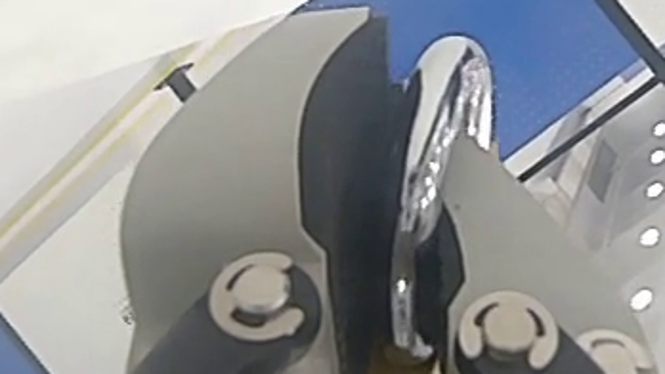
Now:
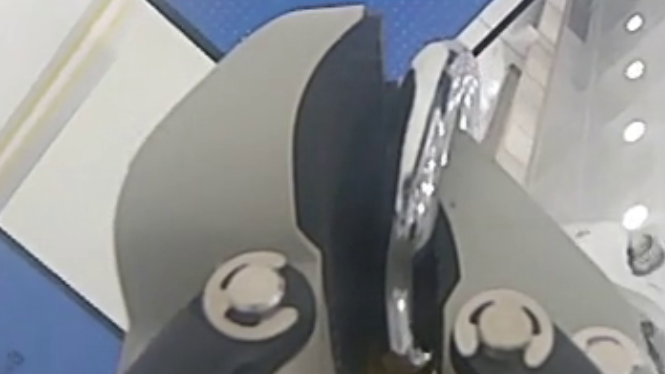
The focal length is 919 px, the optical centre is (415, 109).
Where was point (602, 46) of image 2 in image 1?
[620, 209]
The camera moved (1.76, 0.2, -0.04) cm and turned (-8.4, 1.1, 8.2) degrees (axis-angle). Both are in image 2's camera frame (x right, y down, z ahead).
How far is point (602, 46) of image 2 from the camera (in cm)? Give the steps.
Match in image 1: (620, 209)
Lens distortion: small
Without the rotation = (620, 209) rotated by (8.4, -1.1, -8.2) degrees = (603, 45)
Disparity in x = 603 - 602 = 1 px, too small to triangulate
Depth by eye ≈ 704.3 cm
